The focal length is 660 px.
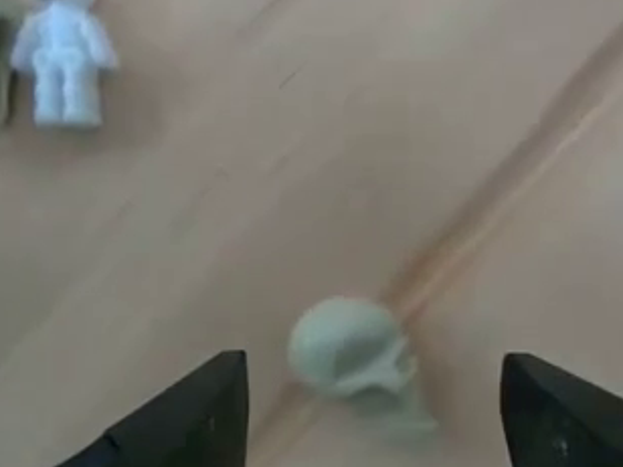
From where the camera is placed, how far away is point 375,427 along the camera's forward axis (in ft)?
0.449

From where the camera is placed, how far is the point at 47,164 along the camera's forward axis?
144mm

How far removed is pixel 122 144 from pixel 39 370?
0.178ft

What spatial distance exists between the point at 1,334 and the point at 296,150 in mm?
79

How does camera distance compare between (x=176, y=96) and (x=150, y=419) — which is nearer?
(x=150, y=419)

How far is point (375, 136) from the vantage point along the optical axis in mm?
135

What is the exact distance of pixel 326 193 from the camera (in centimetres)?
13.7

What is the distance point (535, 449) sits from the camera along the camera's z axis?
91 millimetres

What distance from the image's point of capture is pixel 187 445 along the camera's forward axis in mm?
71

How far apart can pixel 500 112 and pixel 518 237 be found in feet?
0.083

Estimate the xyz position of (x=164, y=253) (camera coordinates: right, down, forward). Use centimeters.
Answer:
(-3.2, 0.4, 14.2)

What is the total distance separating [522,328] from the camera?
13.2cm

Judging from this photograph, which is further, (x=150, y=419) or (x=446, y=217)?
(x=446, y=217)

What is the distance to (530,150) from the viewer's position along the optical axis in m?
0.131

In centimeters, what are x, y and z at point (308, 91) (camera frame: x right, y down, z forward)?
(-0.1, -2.9, 13.7)

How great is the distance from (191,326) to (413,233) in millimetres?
51

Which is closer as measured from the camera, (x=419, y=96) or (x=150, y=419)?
(x=150, y=419)
